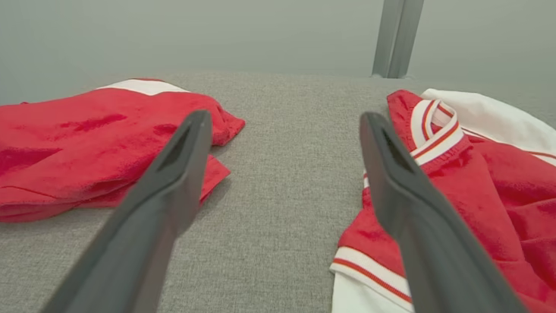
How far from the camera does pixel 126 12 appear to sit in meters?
0.709

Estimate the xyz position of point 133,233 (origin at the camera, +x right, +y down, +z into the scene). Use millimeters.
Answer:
(-27, 14, 71)

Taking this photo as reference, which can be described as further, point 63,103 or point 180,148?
point 63,103

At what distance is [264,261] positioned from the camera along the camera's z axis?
24.3cm

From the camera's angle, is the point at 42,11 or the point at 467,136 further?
the point at 42,11

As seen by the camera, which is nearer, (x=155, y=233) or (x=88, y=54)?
(x=155, y=233)

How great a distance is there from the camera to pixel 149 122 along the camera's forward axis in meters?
0.284

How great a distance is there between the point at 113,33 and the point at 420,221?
802 mm

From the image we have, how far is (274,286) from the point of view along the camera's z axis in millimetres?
232

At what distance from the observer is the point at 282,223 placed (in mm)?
267

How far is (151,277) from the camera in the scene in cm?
7.2

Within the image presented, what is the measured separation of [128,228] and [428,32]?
0.775m

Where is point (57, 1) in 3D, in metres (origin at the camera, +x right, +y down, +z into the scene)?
(-0.445, -0.310, 0.695)

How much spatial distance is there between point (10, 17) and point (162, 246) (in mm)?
886

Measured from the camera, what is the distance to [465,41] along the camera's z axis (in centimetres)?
72.8

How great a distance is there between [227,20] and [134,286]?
2.351 ft

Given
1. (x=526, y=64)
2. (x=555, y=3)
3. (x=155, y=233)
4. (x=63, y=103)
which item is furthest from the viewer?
(x=526, y=64)

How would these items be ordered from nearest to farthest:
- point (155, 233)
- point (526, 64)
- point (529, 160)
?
point (155, 233)
point (529, 160)
point (526, 64)

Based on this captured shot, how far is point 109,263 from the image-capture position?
66 mm

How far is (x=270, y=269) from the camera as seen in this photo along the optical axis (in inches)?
9.47

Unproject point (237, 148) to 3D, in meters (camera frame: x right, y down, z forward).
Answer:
(-0.036, -0.007, 0.330)

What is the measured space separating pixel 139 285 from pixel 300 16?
71.1 cm

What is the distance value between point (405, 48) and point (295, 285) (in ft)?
2.114
